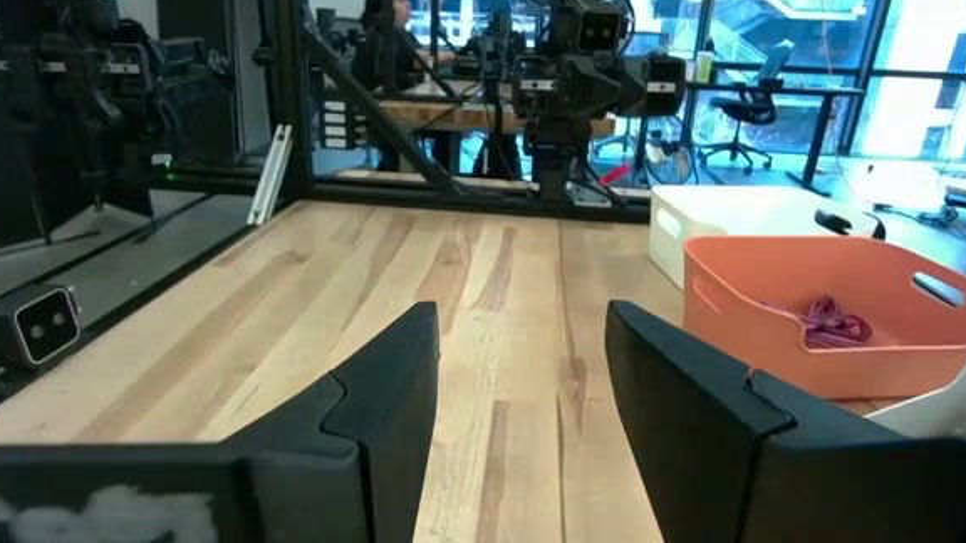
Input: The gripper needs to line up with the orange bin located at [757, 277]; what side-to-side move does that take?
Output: About 9.2 inches right.
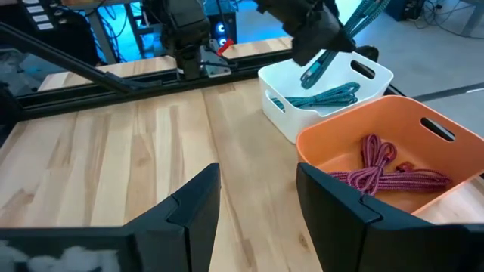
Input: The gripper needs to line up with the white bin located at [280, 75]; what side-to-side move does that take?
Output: About 2.4 inches right.
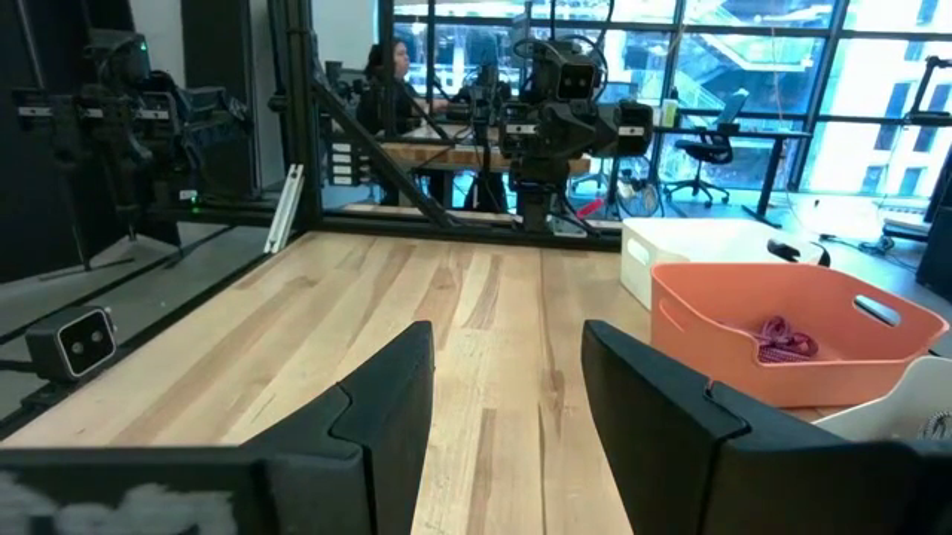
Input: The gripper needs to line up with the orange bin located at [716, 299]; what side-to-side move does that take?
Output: About 9.2 inches right.
